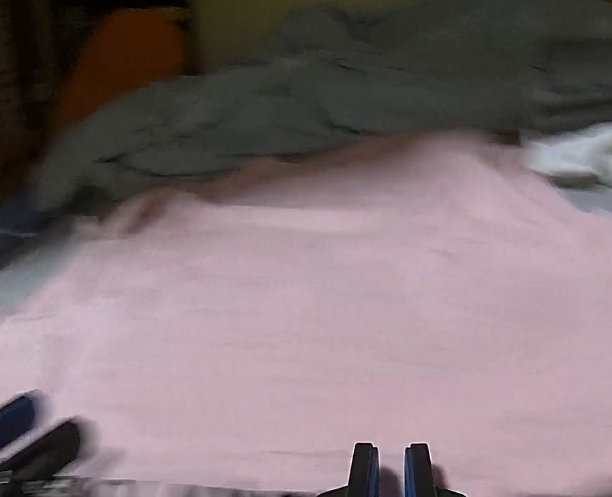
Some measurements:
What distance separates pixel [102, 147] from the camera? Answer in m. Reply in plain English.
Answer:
Roughly 0.783m from the viewpoint.
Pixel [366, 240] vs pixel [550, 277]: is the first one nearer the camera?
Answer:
Nope.
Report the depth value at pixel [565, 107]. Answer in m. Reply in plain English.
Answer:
Roughly 0.276m.
